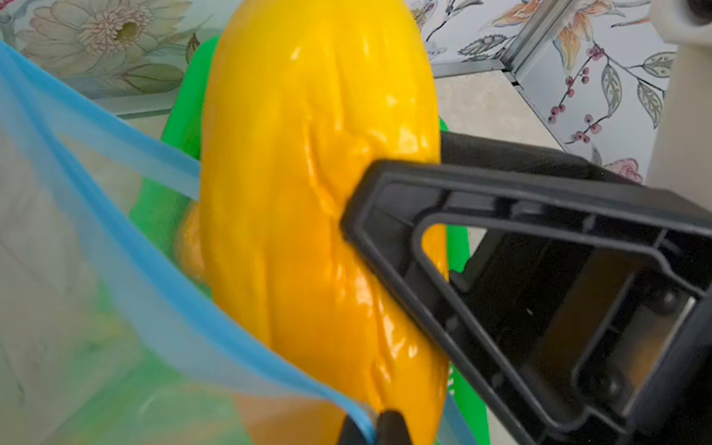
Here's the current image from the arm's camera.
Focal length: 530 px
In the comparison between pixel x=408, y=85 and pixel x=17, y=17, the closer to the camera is pixel x=408, y=85.
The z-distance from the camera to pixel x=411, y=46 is 11.4 cm.
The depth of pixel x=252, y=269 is 11.5 cm.
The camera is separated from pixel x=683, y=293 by 10.7 cm.
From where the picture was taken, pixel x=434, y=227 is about 11.8 cm away.
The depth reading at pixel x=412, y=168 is 10.7 cm.
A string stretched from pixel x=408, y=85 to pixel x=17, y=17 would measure 43.6 cm.
